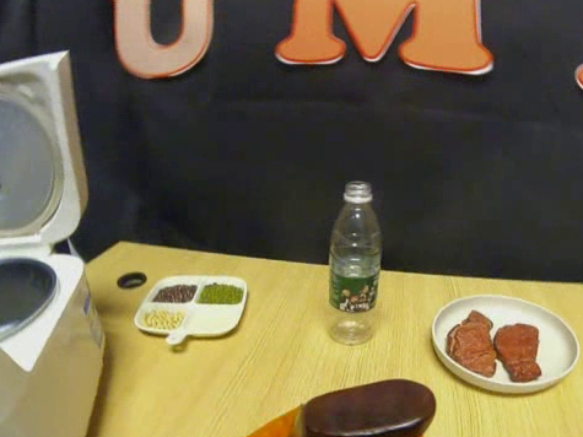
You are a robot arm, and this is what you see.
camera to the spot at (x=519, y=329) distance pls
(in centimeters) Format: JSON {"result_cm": 46.3}
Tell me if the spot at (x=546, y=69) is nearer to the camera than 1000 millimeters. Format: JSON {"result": true}
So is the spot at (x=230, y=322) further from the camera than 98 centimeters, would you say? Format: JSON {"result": false}
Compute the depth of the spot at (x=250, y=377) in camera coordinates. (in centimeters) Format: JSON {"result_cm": 45.1}
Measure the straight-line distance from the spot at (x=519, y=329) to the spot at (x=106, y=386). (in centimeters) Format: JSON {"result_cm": 56.4}
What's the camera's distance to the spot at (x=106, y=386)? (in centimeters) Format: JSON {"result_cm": 42.9}
